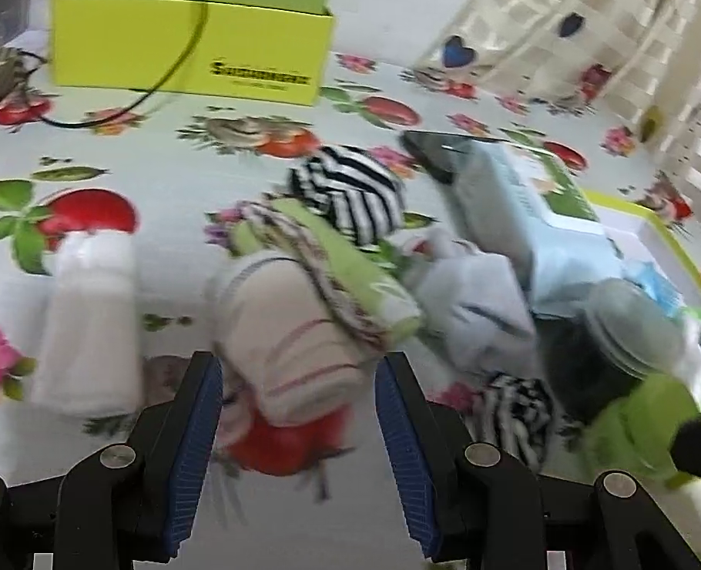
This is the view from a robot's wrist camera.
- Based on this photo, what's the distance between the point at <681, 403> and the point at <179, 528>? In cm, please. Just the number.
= 24.4
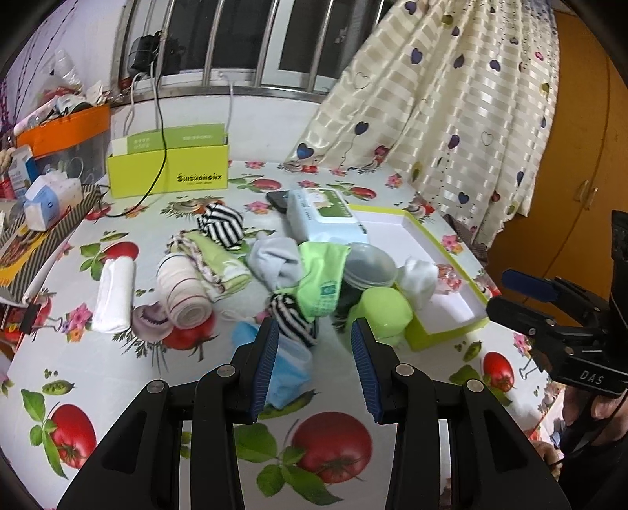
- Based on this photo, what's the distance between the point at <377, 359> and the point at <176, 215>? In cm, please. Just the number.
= 40.1
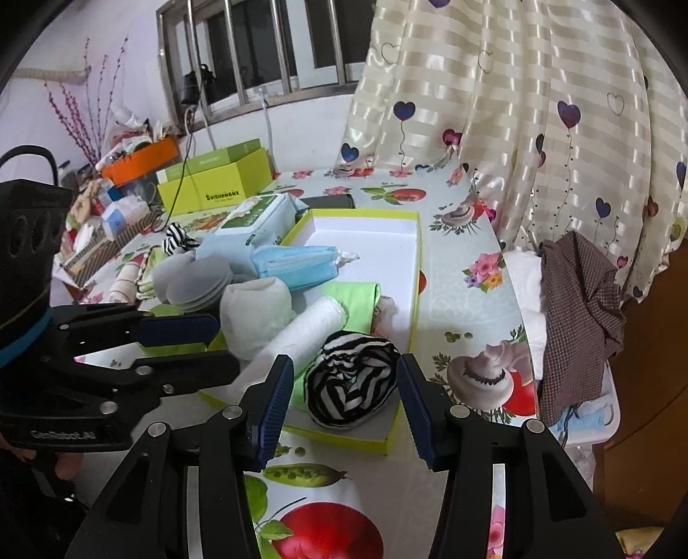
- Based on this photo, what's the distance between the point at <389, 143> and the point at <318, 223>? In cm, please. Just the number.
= 29.8
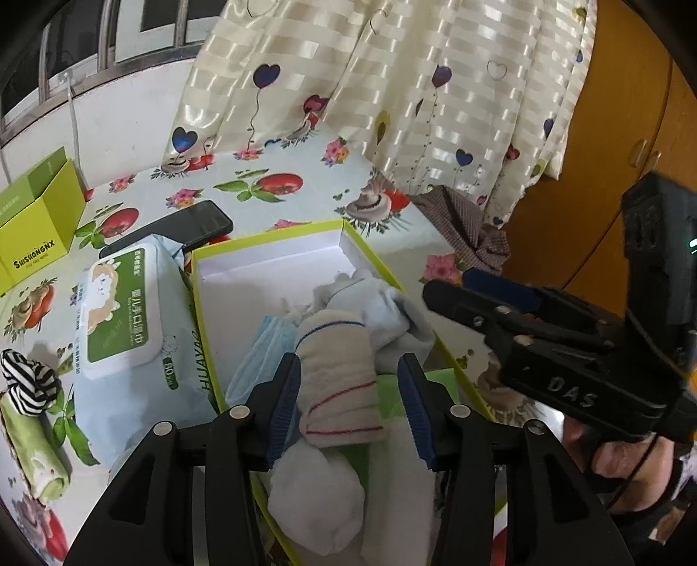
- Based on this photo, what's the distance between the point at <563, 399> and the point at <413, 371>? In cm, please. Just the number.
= 6.3
